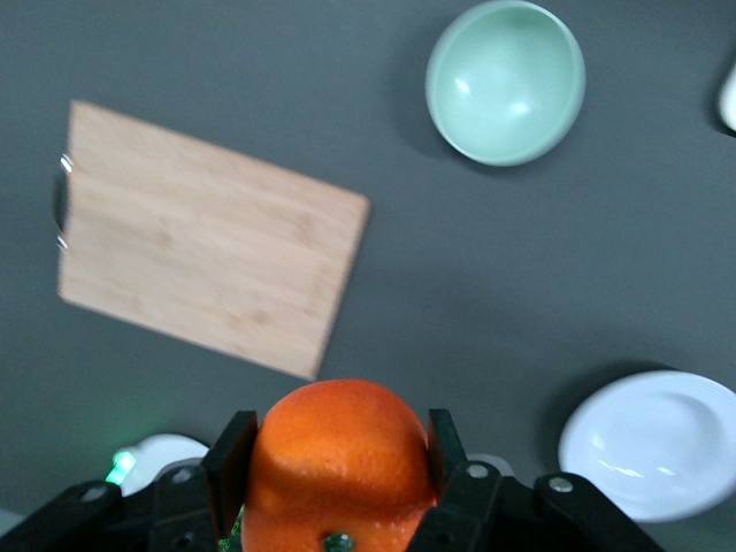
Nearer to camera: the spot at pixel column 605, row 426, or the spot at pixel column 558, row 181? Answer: The spot at pixel column 558, row 181.
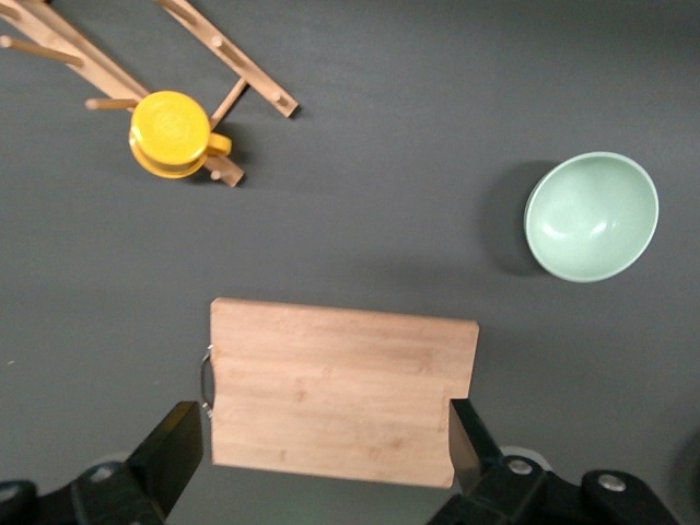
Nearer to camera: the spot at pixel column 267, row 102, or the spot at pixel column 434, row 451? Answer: The spot at pixel column 267, row 102.
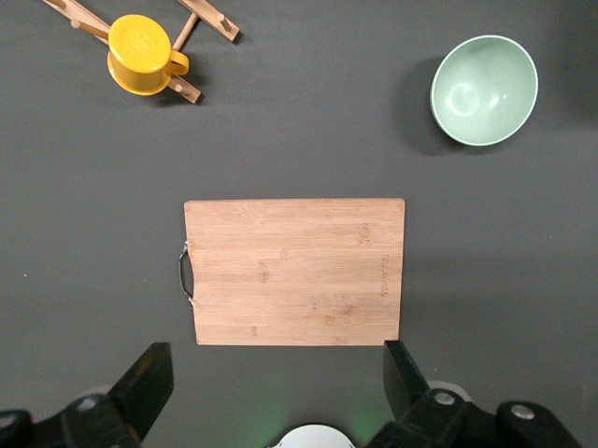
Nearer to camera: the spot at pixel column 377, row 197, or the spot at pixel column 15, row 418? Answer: The spot at pixel column 15, row 418.
